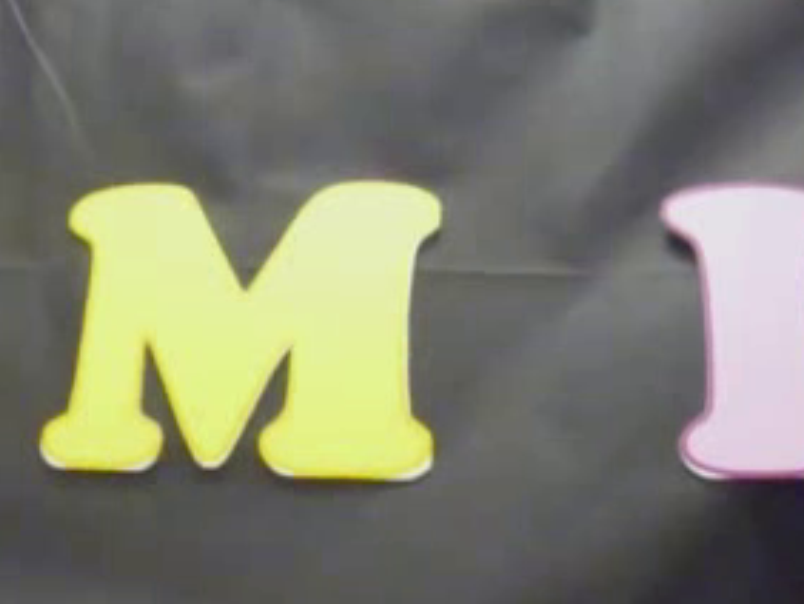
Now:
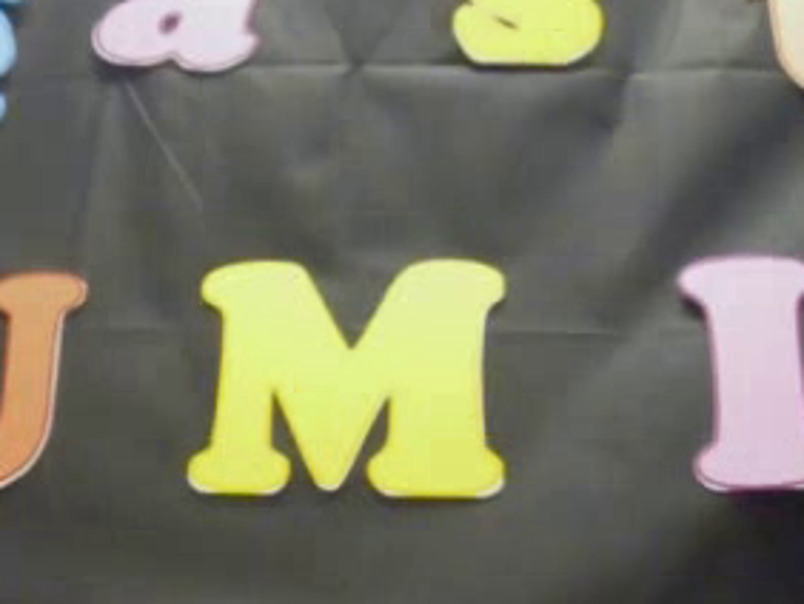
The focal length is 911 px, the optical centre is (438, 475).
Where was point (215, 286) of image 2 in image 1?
[85, 214]
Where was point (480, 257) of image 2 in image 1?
[411, 180]
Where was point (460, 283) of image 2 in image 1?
[384, 210]
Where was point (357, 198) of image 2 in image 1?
[263, 110]
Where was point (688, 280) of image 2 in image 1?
[675, 213]
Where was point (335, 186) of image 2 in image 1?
[236, 97]
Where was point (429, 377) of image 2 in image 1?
[340, 326]
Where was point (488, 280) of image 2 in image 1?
[421, 207]
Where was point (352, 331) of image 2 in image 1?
[247, 269]
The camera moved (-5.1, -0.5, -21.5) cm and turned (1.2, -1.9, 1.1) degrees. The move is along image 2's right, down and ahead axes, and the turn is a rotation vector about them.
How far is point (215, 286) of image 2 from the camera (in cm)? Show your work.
Same point in image 1: (85, 214)
Lens distortion: too large to triangulate
Estimated depth ≈ 100.1 cm
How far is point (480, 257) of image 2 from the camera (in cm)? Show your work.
Same point in image 1: (411, 180)
Lens distortion: too large to triangulate
Estimated depth ≈ 99.5 cm
